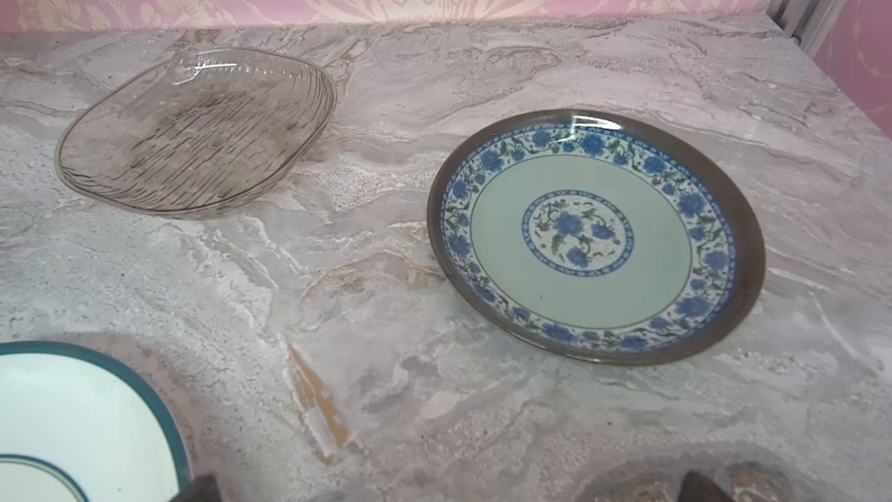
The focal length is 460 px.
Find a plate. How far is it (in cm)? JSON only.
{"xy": [594, 234], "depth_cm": 22.8}
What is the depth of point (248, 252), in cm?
23.0
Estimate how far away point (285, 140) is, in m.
0.287
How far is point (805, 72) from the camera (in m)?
0.321
